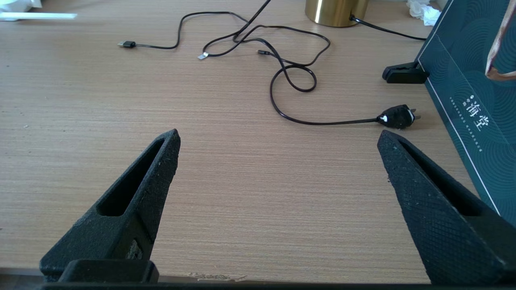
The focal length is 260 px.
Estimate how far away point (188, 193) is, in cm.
29.0
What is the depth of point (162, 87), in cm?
39.1
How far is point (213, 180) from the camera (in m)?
0.298
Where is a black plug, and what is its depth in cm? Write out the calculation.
Position in the image: (396, 118)
Endpoints: (393, 107), (402, 128)
Size in pixels = √((402 − 393)² + (128 − 107)²) = 23 px
Actual size ≈ 3.1 cm
Depth = focal length × actual size / size in pixels = 260 × 3.1 / 23 = 35.0 cm
